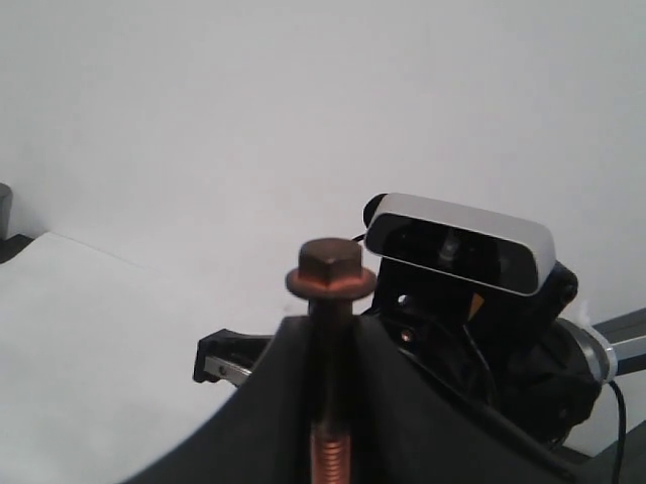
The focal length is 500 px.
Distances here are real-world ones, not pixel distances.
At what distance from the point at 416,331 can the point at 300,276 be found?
0.340 feet

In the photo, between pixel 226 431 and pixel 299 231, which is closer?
pixel 226 431

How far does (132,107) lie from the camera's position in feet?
2.194

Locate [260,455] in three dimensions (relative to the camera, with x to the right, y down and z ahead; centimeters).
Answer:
(-0.8, 3.0, 6.4)

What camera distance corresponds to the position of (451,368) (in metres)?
0.191

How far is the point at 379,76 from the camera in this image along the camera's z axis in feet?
1.996

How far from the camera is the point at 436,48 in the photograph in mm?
588

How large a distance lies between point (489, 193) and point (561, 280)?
19.19 inches

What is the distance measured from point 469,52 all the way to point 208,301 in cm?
50.1

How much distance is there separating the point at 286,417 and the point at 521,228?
0.139 metres

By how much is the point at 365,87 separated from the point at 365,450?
22.44 inches

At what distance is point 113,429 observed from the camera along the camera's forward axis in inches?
20.48

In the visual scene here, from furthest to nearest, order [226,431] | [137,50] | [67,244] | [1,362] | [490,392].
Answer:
[67,244]
[137,50]
[1,362]
[490,392]
[226,431]

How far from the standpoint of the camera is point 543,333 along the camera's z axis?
0.189 meters

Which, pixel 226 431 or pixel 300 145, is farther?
pixel 300 145

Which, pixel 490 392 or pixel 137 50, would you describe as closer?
pixel 490 392

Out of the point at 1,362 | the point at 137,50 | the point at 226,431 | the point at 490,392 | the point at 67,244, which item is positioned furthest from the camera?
the point at 67,244

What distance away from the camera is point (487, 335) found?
0.638 ft

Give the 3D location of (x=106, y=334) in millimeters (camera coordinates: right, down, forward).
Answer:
(-272, 143, 630)

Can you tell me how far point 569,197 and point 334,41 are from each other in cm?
35.0

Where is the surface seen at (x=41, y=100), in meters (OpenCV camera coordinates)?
(-0.383, -0.163, 0.683)

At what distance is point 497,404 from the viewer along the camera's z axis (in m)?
0.203

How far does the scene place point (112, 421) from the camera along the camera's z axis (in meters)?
0.527
